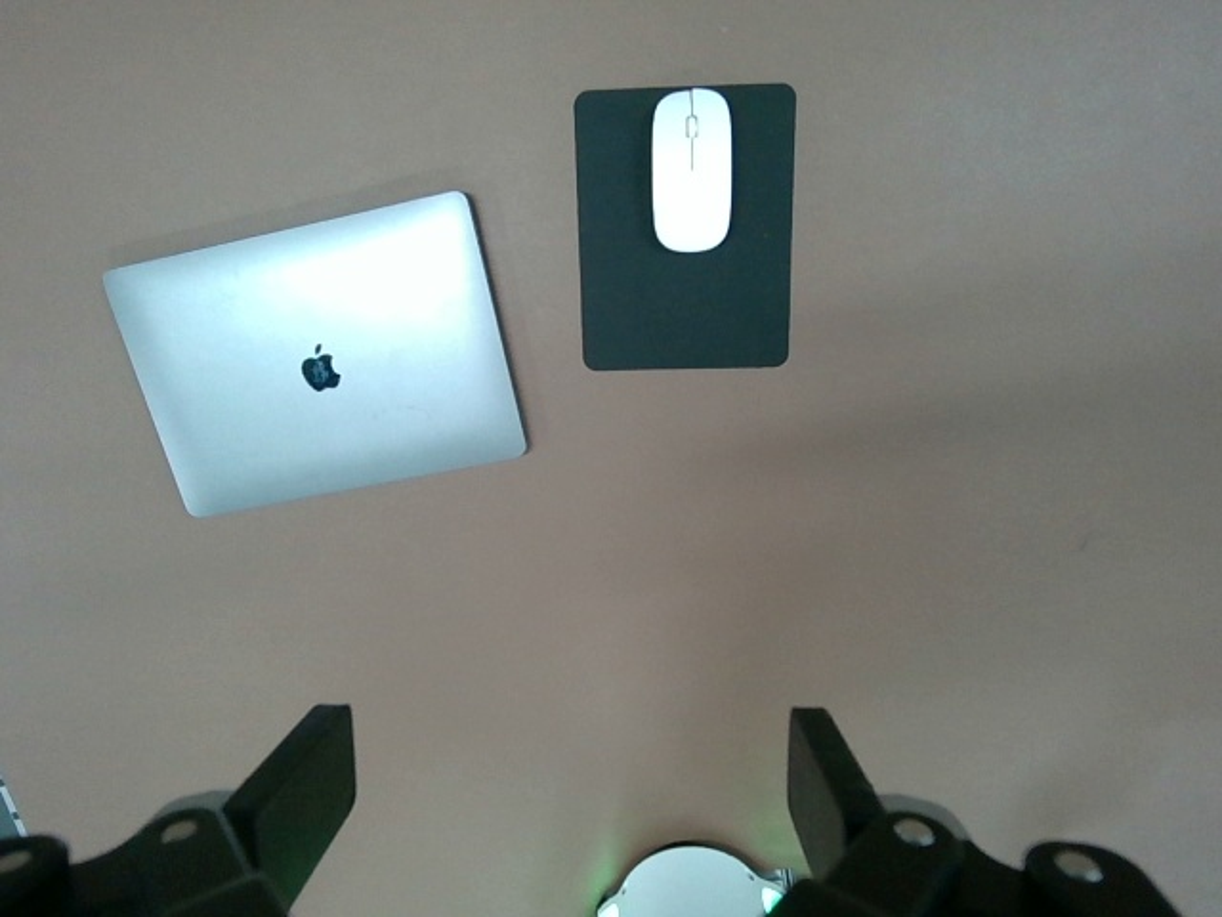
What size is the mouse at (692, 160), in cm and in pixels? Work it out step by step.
Actual size ≈ 11.3 cm
Edges: (692, 88), (692, 251)
Size in the image = 251 - 88 = 163 px
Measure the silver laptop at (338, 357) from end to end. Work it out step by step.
Actual size ≈ 30.6 cm
Edges: (147, 401), (495, 322)
Size in the image = √((495 - 147)² + (401 - 322)²) = 357 px
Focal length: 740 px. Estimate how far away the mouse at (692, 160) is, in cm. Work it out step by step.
Distance from the camera = focal length · actual size / size in the image = 740 · 11.3 / 163 = 51.3 cm
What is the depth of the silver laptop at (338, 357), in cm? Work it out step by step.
Distance from the camera = focal length · actual size / size in the image = 740 · 30.6 / 357 = 63.4 cm
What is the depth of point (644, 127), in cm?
55.4
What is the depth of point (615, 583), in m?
0.651
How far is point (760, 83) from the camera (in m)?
0.544
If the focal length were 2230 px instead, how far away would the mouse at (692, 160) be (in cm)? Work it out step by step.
Distance from the camera = focal length · actual size / size in the image = 2230 · 11.3 / 163 = 154.6 cm
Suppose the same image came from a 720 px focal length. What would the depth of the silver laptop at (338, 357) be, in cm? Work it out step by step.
Distance from the camera = focal length · actual size / size in the image = 720 · 30.6 / 357 = 61.7 cm
